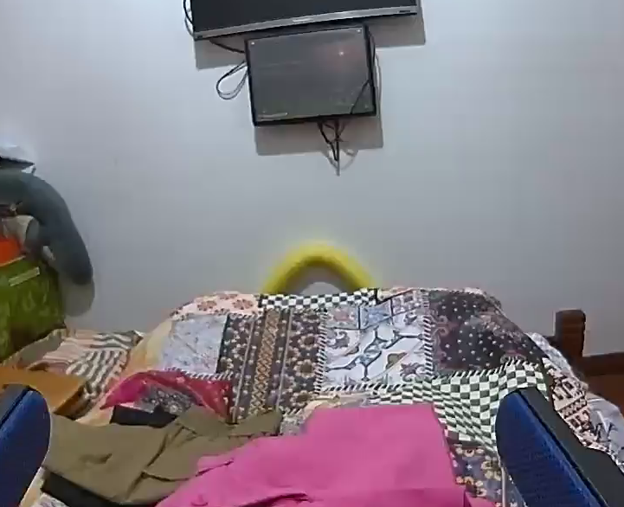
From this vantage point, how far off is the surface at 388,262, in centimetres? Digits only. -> 177.6
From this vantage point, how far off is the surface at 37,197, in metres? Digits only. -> 1.725
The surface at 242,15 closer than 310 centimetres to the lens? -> Yes
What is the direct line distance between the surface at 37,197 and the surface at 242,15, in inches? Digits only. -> 37.6
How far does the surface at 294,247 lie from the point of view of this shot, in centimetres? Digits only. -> 180.5
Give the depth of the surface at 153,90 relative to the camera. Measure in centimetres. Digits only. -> 175.0
